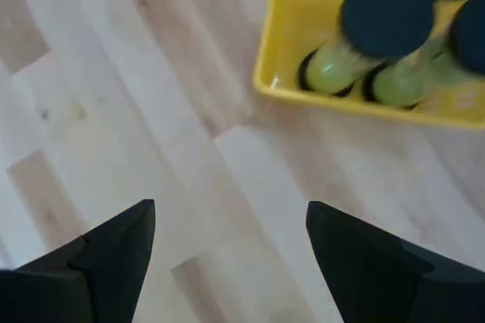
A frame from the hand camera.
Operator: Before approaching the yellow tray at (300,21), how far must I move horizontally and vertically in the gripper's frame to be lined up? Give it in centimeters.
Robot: right: 7.1, up: 8.3
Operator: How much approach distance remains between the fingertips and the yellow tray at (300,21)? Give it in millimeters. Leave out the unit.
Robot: 182
